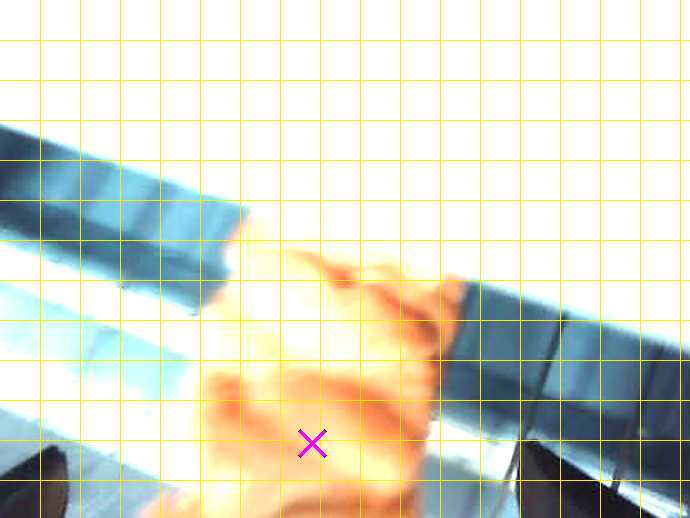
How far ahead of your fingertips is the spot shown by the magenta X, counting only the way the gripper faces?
approx. 0.9 inches
